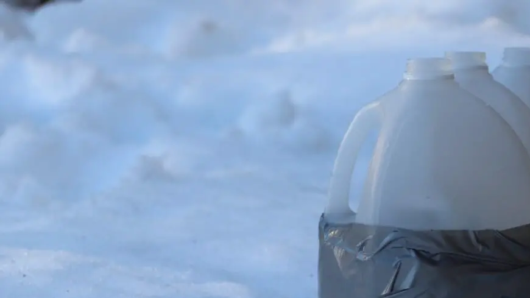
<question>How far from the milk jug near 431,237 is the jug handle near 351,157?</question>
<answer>10 centimeters or so.</answer>
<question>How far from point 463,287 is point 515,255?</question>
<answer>5 centimeters or so.</answer>
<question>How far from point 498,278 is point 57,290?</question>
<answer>53 centimeters or so.</answer>
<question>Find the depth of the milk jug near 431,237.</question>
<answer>Depth: 103 centimeters.</answer>
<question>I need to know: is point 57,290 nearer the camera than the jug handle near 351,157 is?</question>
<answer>No</answer>
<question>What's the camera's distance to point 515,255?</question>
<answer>104 centimeters, roughly.</answer>
